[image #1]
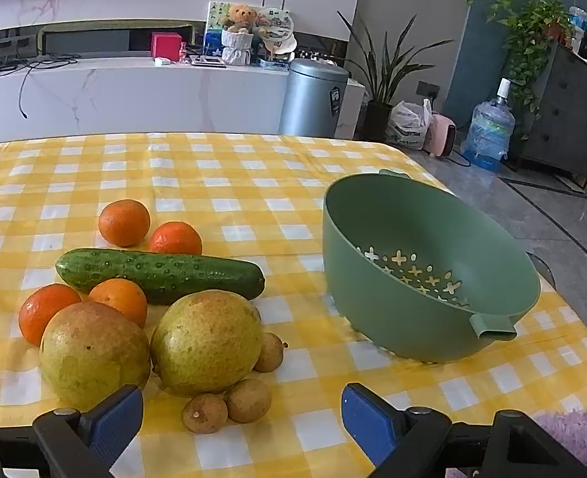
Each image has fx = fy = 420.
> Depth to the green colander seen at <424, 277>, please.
The range from the camera to the green colander seen at <424, 277> is 0.41 m.
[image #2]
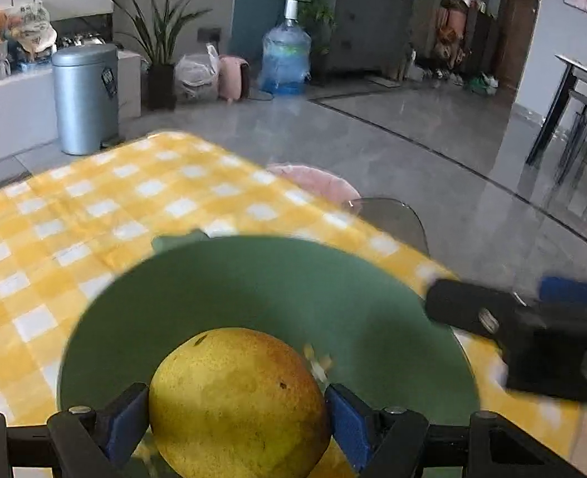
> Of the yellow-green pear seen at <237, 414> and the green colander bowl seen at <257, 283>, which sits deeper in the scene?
Ranking the yellow-green pear seen at <237, 414> and the green colander bowl seen at <257, 283> by depth, the farther comes out as the green colander bowl.
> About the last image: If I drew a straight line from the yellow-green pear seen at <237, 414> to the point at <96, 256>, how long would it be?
Straight-line distance, the yellow-green pear seen at <237, 414> to the point at <96, 256>: 0.27 m.
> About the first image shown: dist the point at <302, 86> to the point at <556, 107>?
Measured point to point, the point at <302, 86> and the point at <556, 107> are 1.94 m apart.
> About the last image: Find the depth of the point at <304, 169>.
The camera's distance to the point at <304, 169> comes out to 0.94 m.
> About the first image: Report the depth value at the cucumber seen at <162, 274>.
Looking through the camera, the cucumber seen at <162, 274> is about 0.29 m away.
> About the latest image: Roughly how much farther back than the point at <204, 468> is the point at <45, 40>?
With the point at <204, 468> set to zero depth, the point at <45, 40> sits at 1.24 m.
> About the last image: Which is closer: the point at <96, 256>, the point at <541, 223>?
Out of the point at <96, 256> and the point at <541, 223>, closest to the camera is the point at <96, 256>.
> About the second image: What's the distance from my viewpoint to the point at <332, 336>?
By my estimate, the point at <332, 336> is 0.27 m from the camera.
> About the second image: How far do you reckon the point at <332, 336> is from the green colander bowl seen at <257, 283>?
The point at <332, 336> and the green colander bowl seen at <257, 283> sit about 0.06 m from each other.
